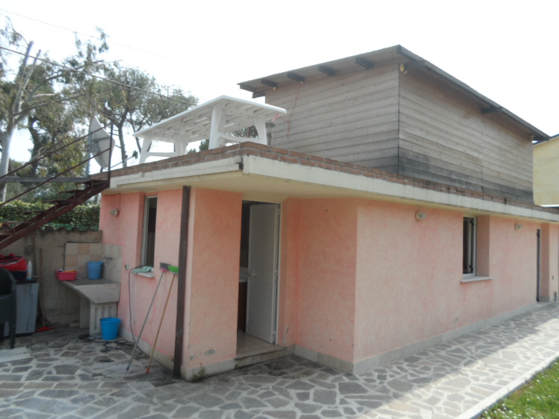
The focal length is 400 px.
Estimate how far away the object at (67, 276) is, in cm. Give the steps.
Opposite edges: (56, 275), (76, 275)
Real size ~ 33.9 cm
Size in pixels = 76 - 56 = 20 px
Depth = focal length * real size / size in pixels = 400 * 33.9 / 20 = 678.0 cm
